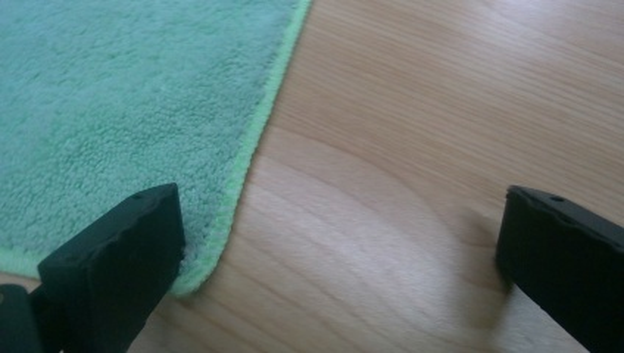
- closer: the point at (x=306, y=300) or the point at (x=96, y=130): the point at (x=306, y=300)
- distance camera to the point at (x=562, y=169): 0.11 metres
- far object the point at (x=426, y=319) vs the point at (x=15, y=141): the point at (x=15, y=141)
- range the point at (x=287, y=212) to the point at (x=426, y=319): 0.05 metres
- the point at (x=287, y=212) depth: 0.10 metres
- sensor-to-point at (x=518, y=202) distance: 0.08 metres
